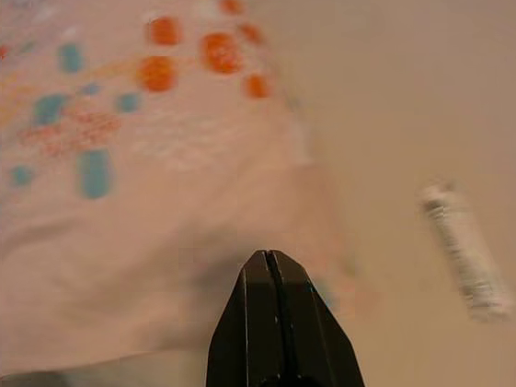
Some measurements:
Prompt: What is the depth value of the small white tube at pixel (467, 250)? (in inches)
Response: About 15.2 inches

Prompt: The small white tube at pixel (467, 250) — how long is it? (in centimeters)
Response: About 15.3 centimeters

